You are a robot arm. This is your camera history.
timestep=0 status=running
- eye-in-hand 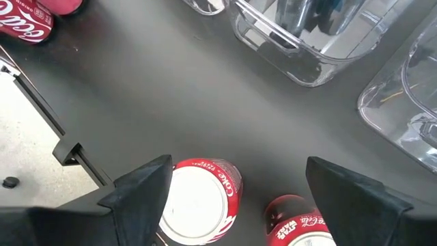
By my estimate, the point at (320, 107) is 28 cm from the camera.
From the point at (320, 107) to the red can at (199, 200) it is 20 cm.
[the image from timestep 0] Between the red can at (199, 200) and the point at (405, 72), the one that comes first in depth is the red can at (199, 200).
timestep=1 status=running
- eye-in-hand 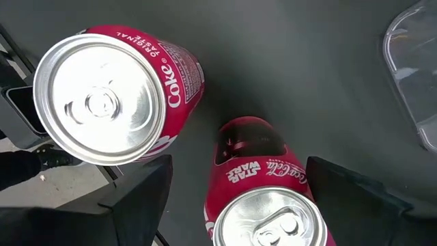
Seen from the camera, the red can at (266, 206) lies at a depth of 11 cm.
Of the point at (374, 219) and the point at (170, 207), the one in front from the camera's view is the point at (374, 219).
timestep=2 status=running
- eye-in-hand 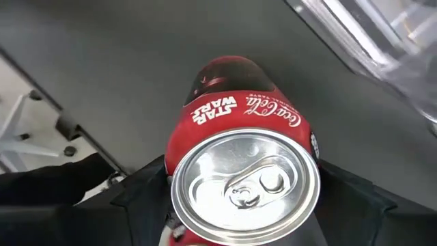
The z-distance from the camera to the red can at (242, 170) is 9 cm.
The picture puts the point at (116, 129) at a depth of 28 cm.
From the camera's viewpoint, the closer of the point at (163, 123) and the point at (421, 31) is the point at (421, 31).
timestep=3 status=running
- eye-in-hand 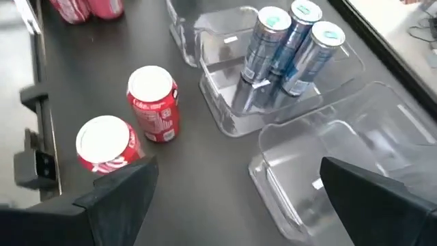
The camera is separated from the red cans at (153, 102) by 28 cm.
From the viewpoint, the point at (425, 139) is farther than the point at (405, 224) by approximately 28 cm.
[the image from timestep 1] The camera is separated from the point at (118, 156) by 10 cm.
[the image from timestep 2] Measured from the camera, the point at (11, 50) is 28 cm away.
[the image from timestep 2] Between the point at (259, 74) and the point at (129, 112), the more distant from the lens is the point at (129, 112).
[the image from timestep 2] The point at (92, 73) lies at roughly 26 cm from the camera.
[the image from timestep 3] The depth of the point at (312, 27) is 35 cm.
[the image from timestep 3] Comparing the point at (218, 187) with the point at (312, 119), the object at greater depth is the point at (312, 119).
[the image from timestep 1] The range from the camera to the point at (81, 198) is 6 cm.
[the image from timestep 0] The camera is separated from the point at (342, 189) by 8 cm.
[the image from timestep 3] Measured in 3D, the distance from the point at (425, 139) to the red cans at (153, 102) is 41 cm.
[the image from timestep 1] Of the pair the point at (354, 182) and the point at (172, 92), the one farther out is the point at (172, 92).
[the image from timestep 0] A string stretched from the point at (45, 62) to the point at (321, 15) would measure 42 cm.
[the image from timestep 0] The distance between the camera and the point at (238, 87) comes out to 30 cm.
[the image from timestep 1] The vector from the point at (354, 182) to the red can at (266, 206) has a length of 4 cm.
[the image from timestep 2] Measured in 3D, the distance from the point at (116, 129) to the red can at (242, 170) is 24 cm.
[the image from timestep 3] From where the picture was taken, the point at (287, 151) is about 40 cm away.
